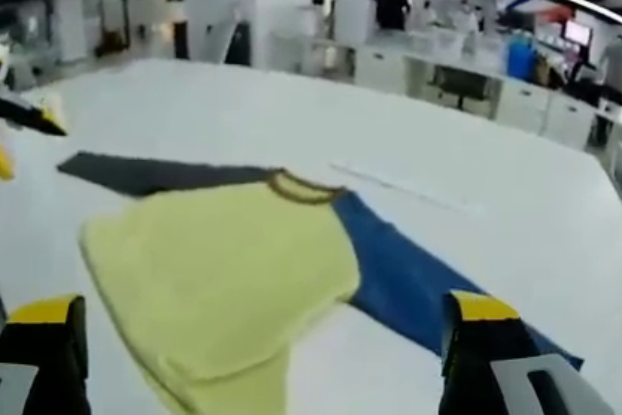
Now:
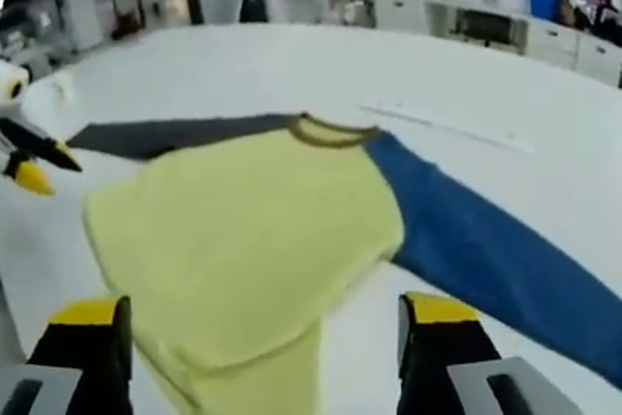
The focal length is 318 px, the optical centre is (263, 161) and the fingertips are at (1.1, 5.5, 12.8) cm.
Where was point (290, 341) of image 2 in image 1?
[264, 360]
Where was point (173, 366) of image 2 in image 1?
[171, 377]
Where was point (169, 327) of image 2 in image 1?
[165, 344]
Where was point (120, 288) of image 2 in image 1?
[116, 309]
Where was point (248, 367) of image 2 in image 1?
[231, 380]
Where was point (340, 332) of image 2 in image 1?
[305, 356]
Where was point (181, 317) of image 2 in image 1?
[175, 336]
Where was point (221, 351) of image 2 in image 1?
[209, 366]
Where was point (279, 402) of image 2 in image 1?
[255, 407]
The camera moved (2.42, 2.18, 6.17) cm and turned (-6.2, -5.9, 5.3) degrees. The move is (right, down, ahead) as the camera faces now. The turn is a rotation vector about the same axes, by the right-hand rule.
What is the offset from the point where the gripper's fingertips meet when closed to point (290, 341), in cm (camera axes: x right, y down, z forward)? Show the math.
In image 1: (264, 360)
Lens distortion: too large to triangulate
Estimated depth ~ 20.3 cm
Right of the camera ~ 1.9 cm
Down from the camera ~ 13.0 cm
Offset = (right, down, depth) - fingertips = (1.9, 13.0, 20.3) - (1.1, 5.5, 12.8) = (0.8, 7.5, 7.5) cm
Would the fingertips close on that exact spot? no
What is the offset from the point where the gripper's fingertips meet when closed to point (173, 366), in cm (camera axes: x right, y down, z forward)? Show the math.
In image 1: (171, 377)
Lens distortion: noticeable, but triangulation still works here
Without the rotation = (171, 377) rotated by (6.2, 5.9, -5.3) degrees = (227, 332)
Parallax in x = 227 - 173 = 54 px
Pixels from centre = 227 - 263 = -36 px
Depth = (focal length * move right - pixels from centre * move ahead) / parallax = (318 * 2.42 - (-36) * 6.17) / 54 = (769.56 - (-222.12)) / 54 = 991.68 / 54 = 18.4 cm
Right of the camera ~ -6.3 cm
Down from the camera ~ 14.5 cm
Offset = (right, down, depth) - fingertips = (-6.3, 14.5, 18.4) - (1.1, 5.5, 12.8) = (-7.4, 9.0, 5.6) cm
Would the fingertips close on that exact spot? no
